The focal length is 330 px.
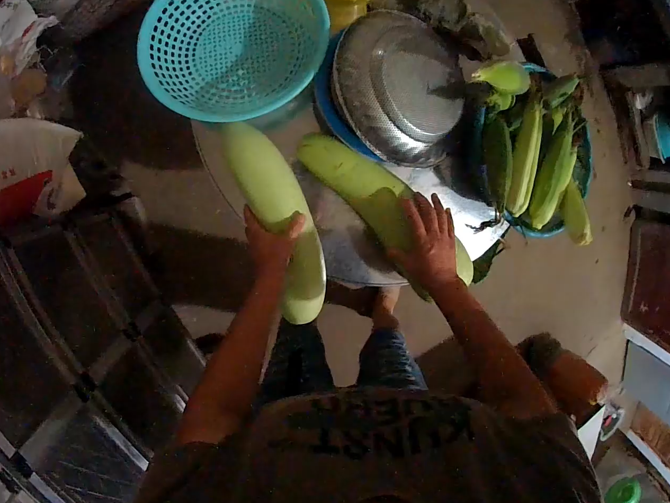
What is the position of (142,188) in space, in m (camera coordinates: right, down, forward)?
(-0.762, -0.260, 1.130)

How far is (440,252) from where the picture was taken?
1.653 ft

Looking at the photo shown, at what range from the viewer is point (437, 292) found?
1.616 ft

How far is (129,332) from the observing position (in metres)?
0.75

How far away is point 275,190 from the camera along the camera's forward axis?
0.51m

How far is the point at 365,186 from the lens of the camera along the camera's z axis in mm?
543

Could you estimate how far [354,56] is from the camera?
17.23 inches

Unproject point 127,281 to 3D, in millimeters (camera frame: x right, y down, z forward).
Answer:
(-633, 92, 858)

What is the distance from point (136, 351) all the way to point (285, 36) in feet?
2.75

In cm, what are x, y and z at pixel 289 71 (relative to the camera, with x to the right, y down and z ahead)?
(-7.3, -33.5, 54.1)

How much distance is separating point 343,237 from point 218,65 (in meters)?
0.42

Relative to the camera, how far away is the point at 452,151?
24.04 inches

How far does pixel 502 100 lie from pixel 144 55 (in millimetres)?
627

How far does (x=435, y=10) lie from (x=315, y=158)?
0.42 meters

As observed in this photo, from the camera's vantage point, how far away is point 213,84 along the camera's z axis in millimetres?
537

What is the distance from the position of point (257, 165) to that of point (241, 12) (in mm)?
345

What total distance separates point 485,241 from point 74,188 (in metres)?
1.05

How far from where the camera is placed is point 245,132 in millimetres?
490
